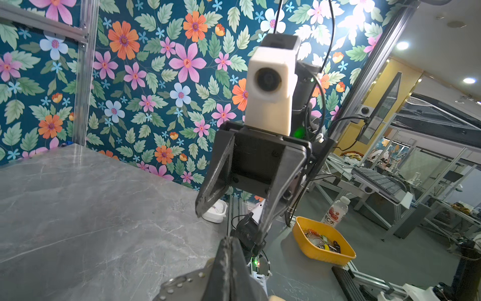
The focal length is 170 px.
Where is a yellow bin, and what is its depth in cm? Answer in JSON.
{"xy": [349, 254], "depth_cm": 68.7}
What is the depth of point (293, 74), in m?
0.145
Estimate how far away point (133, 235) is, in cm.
47.6
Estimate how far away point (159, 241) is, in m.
0.489
